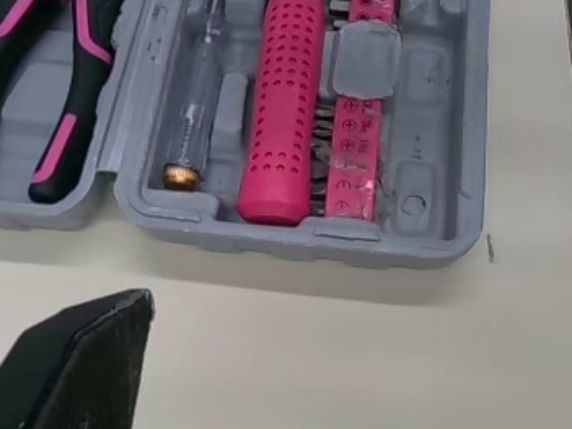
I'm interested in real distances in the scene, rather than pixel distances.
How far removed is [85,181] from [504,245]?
0.464 feet

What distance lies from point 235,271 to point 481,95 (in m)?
0.105

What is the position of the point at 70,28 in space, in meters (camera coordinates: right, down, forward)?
(-0.081, -0.070, 0.252)

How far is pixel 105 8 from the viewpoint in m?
0.243

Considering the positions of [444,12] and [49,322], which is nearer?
[49,322]

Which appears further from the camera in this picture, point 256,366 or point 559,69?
point 559,69

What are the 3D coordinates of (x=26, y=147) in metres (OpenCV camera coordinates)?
(-0.091, -0.023, 0.233)

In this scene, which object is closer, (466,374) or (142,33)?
(466,374)

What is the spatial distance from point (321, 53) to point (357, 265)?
8.0 cm

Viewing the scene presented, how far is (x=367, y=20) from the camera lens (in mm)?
238

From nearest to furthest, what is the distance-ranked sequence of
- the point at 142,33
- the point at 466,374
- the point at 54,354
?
the point at 54,354, the point at 466,374, the point at 142,33

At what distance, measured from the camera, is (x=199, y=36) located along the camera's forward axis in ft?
0.801

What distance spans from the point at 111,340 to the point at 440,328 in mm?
145

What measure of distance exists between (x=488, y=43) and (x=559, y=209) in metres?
0.066

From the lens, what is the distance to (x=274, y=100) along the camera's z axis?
0.736 ft

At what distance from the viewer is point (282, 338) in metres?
0.209

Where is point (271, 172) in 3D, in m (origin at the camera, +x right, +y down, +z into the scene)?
(-0.004, -0.014, 0.211)

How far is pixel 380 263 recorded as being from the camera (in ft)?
0.687

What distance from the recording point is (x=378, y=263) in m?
0.210

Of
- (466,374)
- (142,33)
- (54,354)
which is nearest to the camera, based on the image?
(54,354)

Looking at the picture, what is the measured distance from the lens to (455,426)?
19.4 centimetres

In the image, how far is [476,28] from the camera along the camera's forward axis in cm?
23.4

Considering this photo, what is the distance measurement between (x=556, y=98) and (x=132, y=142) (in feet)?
0.510
